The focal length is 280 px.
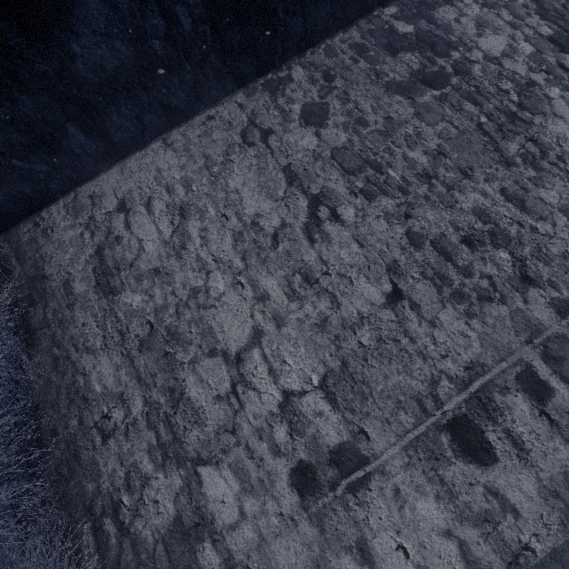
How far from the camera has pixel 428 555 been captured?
4.89 feet

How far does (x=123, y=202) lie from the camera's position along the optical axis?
2414 mm

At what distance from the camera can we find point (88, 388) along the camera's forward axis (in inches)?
78.6

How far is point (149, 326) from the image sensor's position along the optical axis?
81.3 inches

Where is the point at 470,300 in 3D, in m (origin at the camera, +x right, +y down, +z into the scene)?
(1.19, 0.10, 1.82)

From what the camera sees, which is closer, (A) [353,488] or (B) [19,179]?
(A) [353,488]

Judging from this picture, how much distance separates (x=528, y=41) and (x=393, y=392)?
3001mm

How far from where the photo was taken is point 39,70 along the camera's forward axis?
1800mm

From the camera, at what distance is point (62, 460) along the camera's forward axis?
6.17 ft

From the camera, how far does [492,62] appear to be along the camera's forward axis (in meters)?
2.30

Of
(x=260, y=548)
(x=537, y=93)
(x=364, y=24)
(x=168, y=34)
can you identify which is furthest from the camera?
(x=364, y=24)

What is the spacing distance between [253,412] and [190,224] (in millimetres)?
1476

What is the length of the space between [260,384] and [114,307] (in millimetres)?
1265

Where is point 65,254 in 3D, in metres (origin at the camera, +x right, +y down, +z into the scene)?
(-1.81, -0.25, 2.34)

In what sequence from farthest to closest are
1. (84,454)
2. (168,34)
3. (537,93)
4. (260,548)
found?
(537,93) → (168,34) → (84,454) → (260,548)

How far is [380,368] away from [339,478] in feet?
2.21

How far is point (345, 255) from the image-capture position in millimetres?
2012

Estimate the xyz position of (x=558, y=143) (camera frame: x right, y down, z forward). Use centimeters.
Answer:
(196, -101, 203)

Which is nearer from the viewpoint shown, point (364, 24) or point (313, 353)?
point (313, 353)

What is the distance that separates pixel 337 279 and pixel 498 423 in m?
1.23

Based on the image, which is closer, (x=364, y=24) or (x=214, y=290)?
(x=214, y=290)

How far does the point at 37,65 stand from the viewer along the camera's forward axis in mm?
1776

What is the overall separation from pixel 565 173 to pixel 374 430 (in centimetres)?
217
